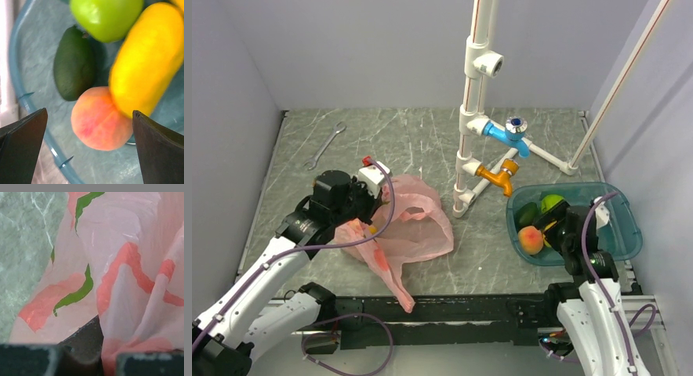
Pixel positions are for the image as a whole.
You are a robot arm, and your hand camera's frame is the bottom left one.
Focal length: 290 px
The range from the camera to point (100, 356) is 72 mm.
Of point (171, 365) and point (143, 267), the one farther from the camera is point (143, 267).
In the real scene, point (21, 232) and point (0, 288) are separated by 71 mm, point to point.
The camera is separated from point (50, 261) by 348 mm.
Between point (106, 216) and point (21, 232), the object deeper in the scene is point (21, 232).
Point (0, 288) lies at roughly 364 mm from the camera.
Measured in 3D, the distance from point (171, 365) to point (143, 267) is 74 mm.
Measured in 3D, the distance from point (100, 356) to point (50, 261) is 284 mm.
